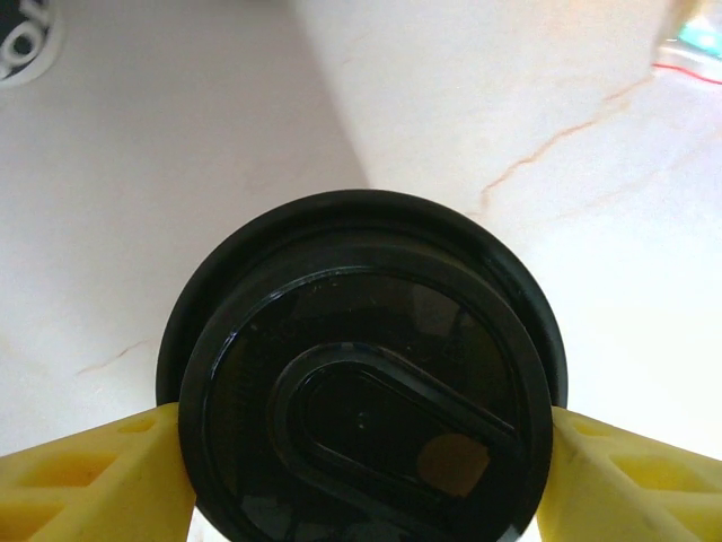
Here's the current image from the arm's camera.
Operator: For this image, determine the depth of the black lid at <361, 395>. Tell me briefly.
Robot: In this image, the depth of the black lid at <361, 395> is roughly 8.5 cm.
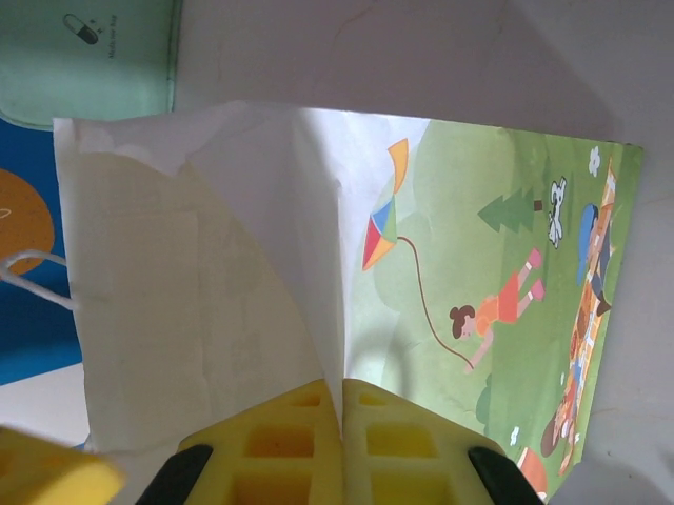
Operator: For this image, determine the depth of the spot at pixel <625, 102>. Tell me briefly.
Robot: In this image, the depth of the spot at pixel <625, 102> is roughly 24.1 cm.
